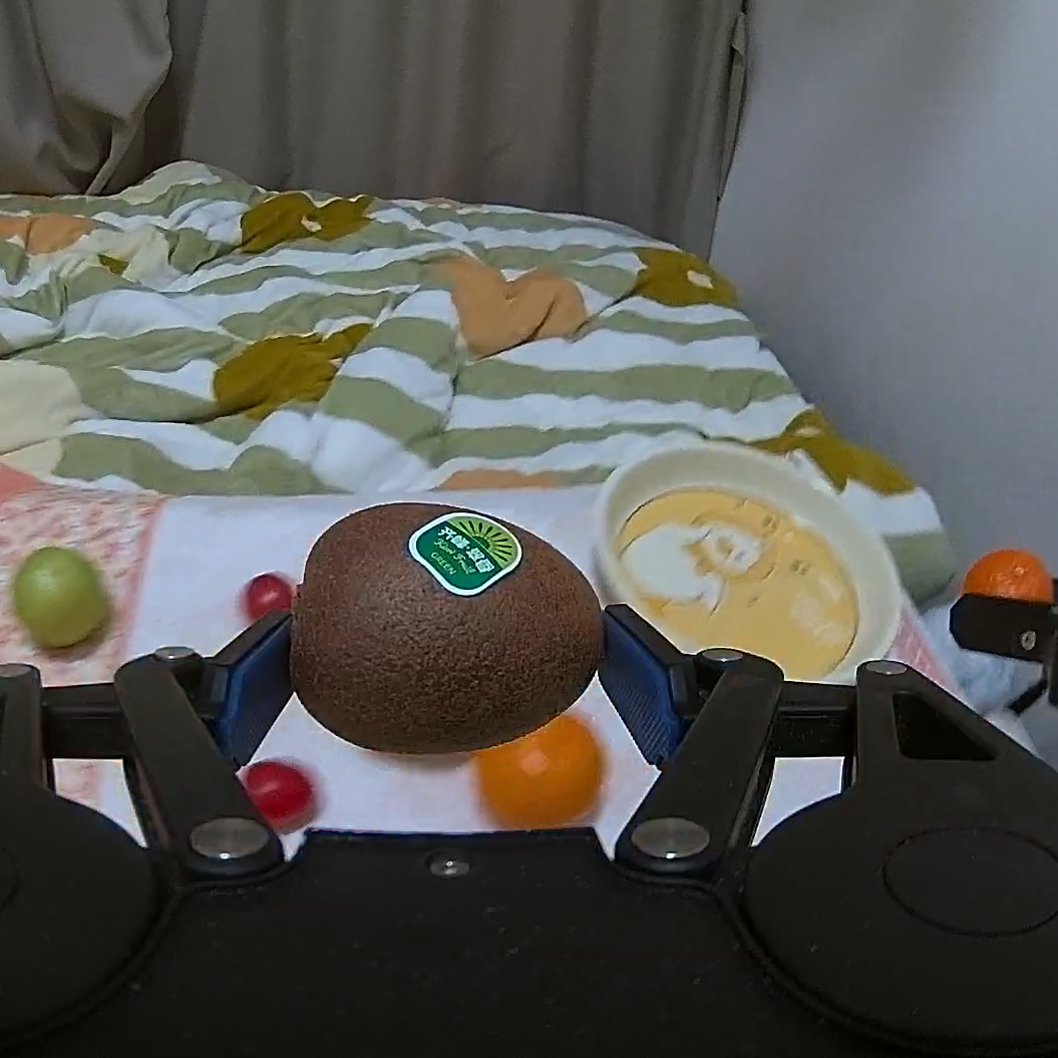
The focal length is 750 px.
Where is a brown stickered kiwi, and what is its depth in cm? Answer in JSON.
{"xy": [402, 666], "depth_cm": 12.3}
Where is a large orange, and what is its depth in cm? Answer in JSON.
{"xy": [542, 779], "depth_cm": 28.6}
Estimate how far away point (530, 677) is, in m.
0.127
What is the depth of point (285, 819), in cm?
28.4
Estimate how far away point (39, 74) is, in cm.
110.0
